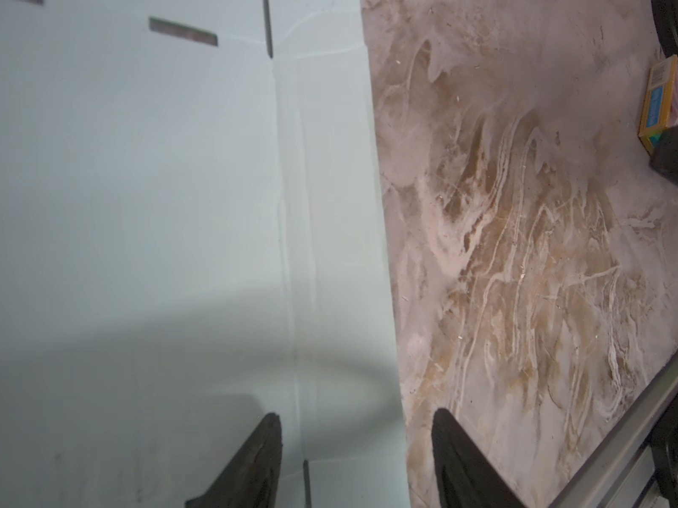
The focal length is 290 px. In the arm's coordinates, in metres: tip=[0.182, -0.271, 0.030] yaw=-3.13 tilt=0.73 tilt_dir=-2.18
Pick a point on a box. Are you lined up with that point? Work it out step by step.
Box: pixel (671, 98)
Where the gripper would land, going straight down: (328, 411)
Gap right in the image ≈ 0.316 m
Gap up in the image ≈ 0.206 m
Image right, in the arm's axes = (cos(yaw), sin(yaw)) = (cos(-3.13), sin(-3.13)) = (-1.000, -0.012)
Image up, in the arm's axes = (-sin(yaw), cos(yaw)) = (0.012, -1.000)
Move = gap right * image right + gap up * image up = 0.316 * (-1.000, -0.012) + 0.206 * (0.012, -1.000) = (-0.314, -0.210) m
Goal = tip + move = (0.182, -0.271) + (-0.314, -0.210) = (-0.132, -0.481) m
Distance to move = sqrt((-0.314)^2 + (-0.210)^2) = 0.378 m
Lined up (within 0.02 m)? 0.378 >= 0.02, so no
